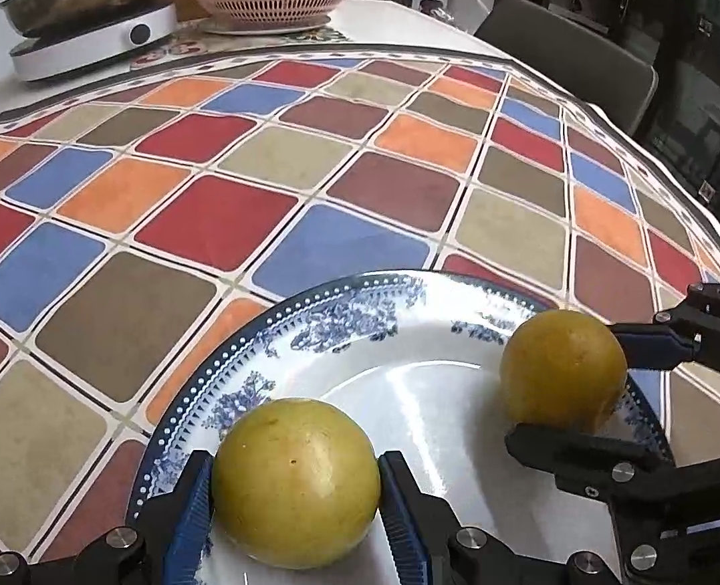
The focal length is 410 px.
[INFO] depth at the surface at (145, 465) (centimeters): 10.9
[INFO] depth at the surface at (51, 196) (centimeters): 21.6
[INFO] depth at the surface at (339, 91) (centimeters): 34.4
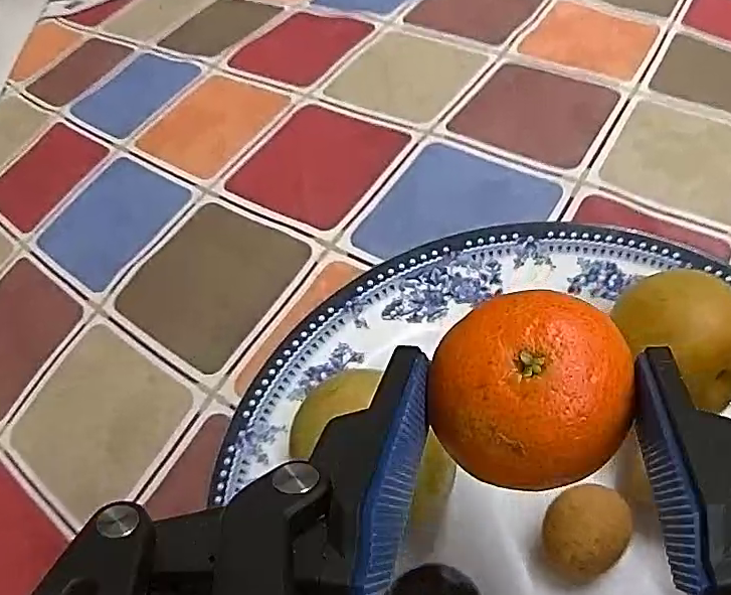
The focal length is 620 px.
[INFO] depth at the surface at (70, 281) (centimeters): 26.9
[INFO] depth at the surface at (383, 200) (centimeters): 26.4
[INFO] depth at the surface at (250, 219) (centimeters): 27.0
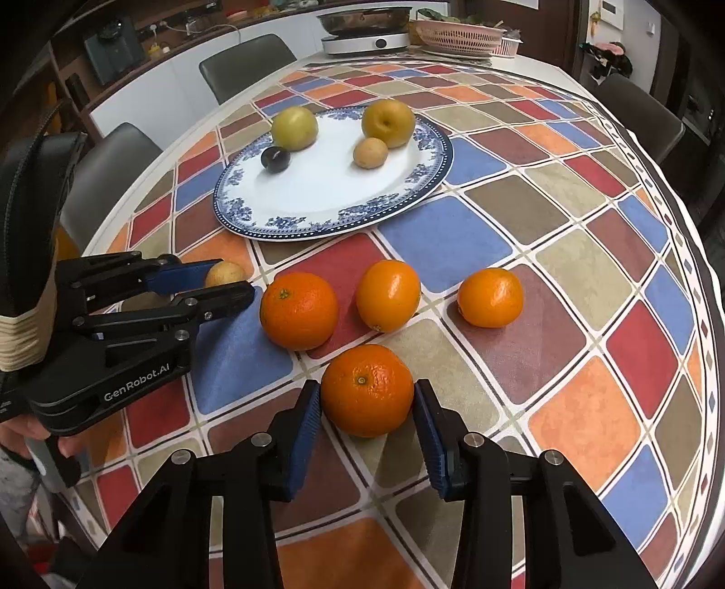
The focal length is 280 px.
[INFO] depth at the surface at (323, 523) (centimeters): 10.5
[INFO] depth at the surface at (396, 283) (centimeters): 13.0
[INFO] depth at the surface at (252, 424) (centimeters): 13.2
